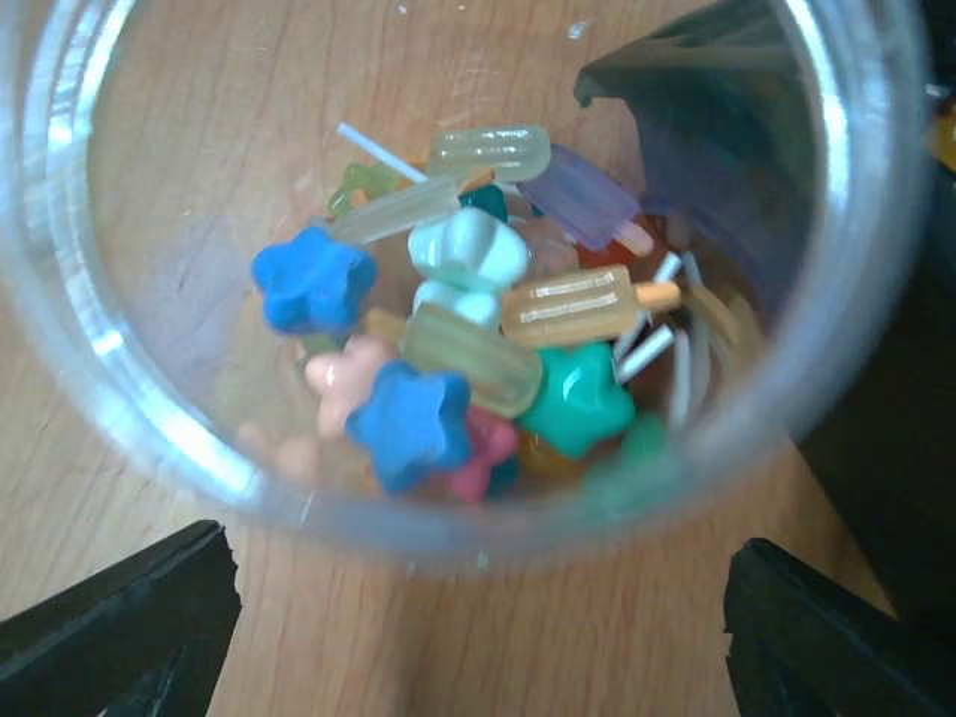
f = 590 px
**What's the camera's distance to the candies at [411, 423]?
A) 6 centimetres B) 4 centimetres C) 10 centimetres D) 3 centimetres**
C

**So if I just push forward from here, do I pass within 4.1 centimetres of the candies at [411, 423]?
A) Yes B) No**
A

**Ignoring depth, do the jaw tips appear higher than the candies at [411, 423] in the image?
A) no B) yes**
A

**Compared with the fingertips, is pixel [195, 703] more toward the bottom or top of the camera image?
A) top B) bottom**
B

